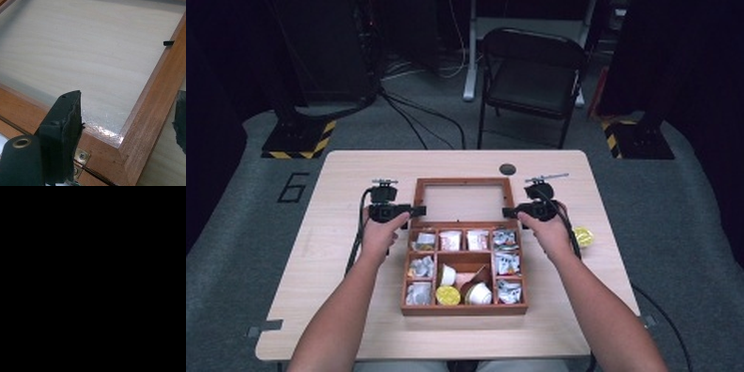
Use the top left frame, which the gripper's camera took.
### distance from the spot at (115, 170) to the lid at (72, 50), in inches? Roughly is fine.
6 inches.

### Given the lid at (72, 50) and the spot at (125, 158), return the one farther from the camera.
The lid at (72, 50).

### In terms of distance to the camera, which is greater: the spot at (88, 155) or the spot at (76, 82)?
The spot at (76, 82).

